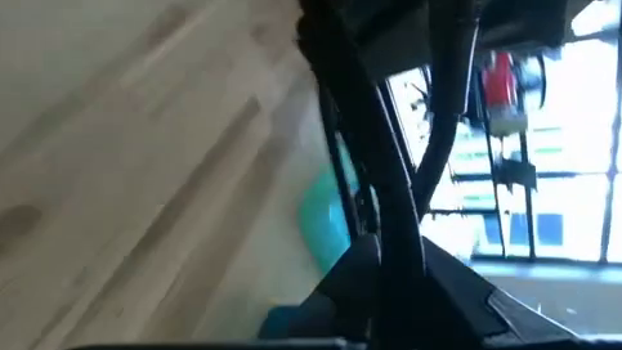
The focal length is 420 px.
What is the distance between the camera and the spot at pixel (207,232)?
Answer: It's roughly 360 mm from the lens.
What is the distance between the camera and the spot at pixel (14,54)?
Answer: It's roughly 241 mm from the lens.
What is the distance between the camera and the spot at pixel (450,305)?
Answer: It's roughly 67 mm from the lens.
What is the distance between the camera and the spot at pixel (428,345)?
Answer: It's roughly 80 mm from the lens.
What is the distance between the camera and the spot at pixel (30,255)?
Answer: It's roughly 245 mm from the lens.
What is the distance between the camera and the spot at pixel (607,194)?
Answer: It's roughly 3343 mm from the lens.
